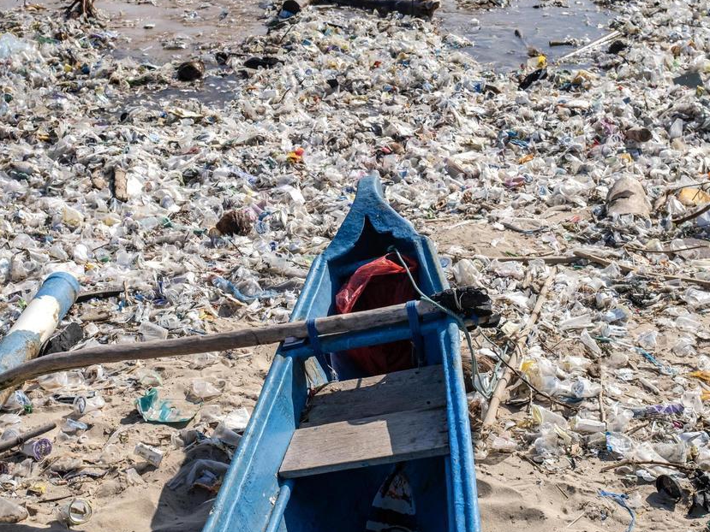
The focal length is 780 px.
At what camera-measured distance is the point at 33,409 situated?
14.5 ft

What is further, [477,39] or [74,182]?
[477,39]

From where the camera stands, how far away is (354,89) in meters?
8.56

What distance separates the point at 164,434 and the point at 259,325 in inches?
44.8

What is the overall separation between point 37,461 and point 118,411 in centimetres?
52

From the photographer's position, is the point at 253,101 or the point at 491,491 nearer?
the point at 491,491

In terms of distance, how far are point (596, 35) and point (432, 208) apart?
533 cm

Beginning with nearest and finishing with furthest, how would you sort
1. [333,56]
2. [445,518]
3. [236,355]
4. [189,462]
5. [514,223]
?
[445,518] → [189,462] → [236,355] → [514,223] → [333,56]

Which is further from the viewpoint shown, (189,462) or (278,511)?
(189,462)

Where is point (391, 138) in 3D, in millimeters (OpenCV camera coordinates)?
(357, -1246, 7567)

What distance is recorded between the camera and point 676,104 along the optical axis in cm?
769

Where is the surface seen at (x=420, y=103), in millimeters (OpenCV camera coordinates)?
(701, -1730, 8286)

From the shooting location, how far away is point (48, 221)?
633cm

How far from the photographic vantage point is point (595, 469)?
12.6ft

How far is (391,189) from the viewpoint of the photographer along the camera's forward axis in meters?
6.76

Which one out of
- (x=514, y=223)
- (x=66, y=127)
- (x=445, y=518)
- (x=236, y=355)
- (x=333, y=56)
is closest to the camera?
(x=445, y=518)

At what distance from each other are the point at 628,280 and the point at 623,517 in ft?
7.23

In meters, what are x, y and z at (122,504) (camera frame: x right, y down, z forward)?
(-1.12, 1.15, 3.76)

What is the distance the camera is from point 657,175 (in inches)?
265

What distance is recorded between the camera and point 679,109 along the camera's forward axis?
300 inches

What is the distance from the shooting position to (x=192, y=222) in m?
6.37

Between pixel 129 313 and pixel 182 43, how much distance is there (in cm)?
619

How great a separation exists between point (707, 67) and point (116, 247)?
255 inches
